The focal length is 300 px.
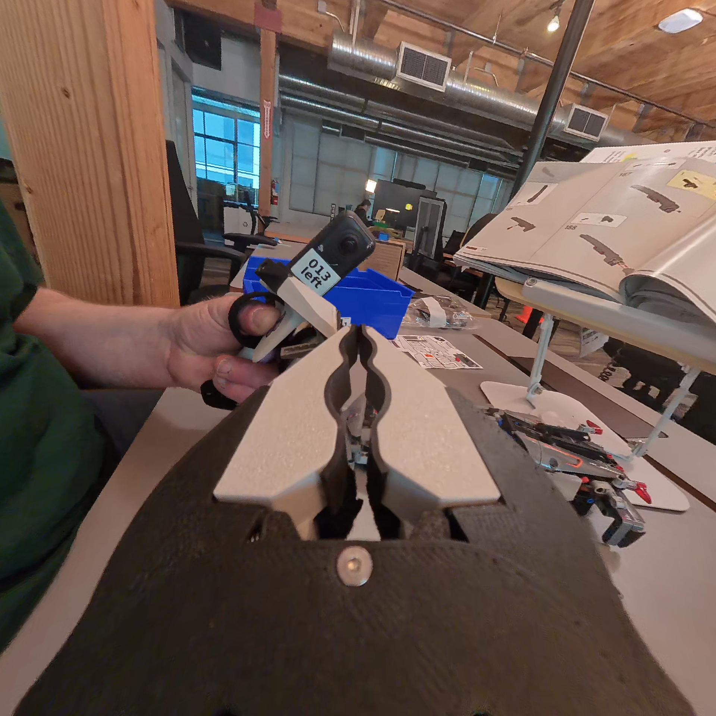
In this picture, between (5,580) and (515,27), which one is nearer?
(5,580)

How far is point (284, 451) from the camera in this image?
0.07m

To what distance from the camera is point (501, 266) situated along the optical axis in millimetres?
433

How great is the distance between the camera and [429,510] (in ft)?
0.21

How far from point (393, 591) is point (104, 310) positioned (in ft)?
1.10

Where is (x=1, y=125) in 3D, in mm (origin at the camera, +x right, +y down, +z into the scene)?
(-544, -355, 458)

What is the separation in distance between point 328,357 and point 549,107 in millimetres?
1251

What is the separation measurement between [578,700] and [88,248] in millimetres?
771

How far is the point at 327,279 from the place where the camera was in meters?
0.29

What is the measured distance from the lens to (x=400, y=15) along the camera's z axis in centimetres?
388.8

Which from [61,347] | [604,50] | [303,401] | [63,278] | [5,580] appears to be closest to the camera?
[303,401]

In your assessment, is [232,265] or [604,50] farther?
[604,50]

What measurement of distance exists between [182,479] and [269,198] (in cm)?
535.1

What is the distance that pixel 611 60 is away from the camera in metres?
3.86

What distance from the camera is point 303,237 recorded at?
6.073ft

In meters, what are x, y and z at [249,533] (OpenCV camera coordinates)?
(-0.021, 0.034, 0.058)

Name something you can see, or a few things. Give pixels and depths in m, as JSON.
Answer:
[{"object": "plastic bag", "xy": [437, 313], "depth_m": 0.693}, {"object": "open instruction book", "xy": [600, 224], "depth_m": 0.354}, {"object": "sticker sheet", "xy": [437, 351], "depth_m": 0.601}]

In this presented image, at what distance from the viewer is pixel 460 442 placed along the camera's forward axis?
76 mm
